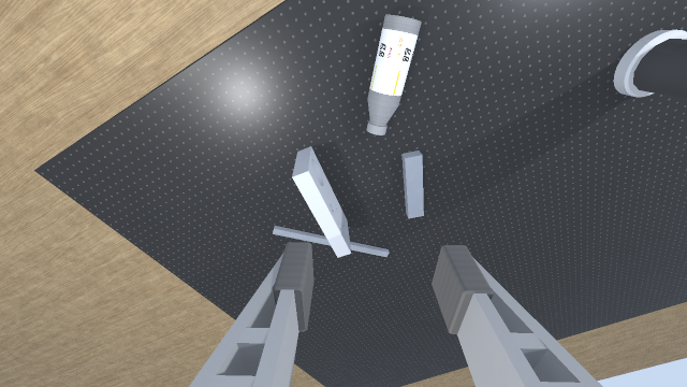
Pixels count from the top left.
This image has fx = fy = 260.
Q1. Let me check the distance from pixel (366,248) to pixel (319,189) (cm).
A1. 23.1

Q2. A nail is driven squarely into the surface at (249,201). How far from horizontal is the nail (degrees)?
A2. 90

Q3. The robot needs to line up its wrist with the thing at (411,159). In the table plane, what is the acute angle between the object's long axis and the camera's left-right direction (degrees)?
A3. 79

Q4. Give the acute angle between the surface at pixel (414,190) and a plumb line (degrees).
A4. 90

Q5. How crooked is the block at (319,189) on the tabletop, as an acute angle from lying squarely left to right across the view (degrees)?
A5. 69

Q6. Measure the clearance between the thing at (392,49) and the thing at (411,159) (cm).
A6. 6.0

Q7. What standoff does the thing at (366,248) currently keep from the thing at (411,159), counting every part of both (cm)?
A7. 10.3

